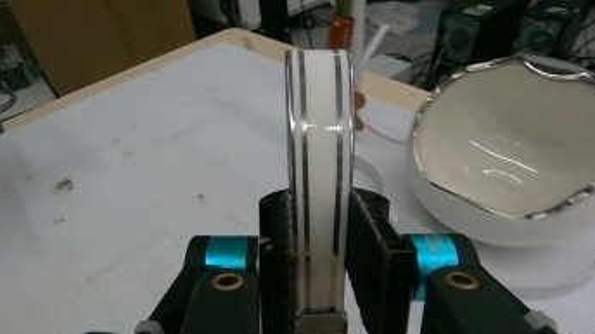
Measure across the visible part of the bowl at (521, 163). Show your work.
Actual size ≈ 12.9 cm
Edges: (525, 54), (525, 246)
Size in the image = 246 − 54 = 192 px
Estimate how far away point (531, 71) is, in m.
0.248
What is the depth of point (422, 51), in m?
1.961
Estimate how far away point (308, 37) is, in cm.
218.7
